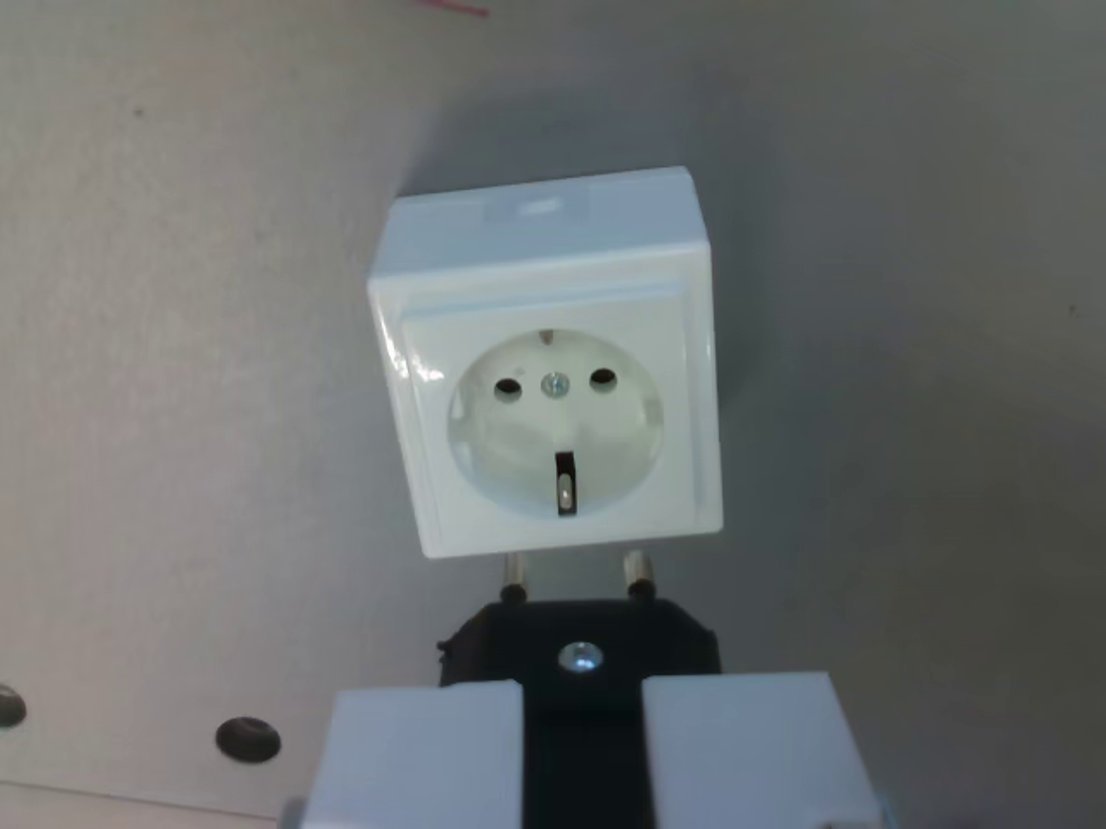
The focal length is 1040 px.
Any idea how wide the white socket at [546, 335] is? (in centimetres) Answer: Approx. 5.8 centimetres.
